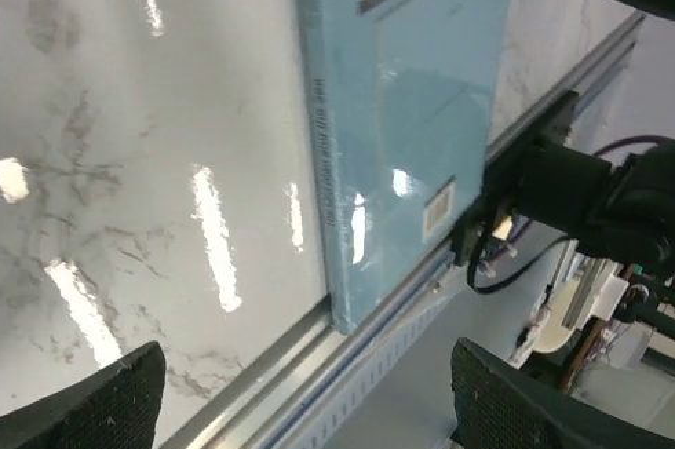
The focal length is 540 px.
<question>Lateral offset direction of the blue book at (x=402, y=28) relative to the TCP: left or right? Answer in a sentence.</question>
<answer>In the photo, the blue book at (x=402, y=28) is found to the right of the gripper.</answer>
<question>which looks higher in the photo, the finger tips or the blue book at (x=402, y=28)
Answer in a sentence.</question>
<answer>In the photo, the blue book at (x=402, y=28) appears higher than the finger tips.</answer>
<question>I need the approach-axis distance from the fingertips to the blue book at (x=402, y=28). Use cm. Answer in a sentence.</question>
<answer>Counting only the direction the gripper points, the blue book at (x=402, y=28) is ahead of the jaw tips by 13 cm.</answer>
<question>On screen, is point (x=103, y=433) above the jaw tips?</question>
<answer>No.</answer>
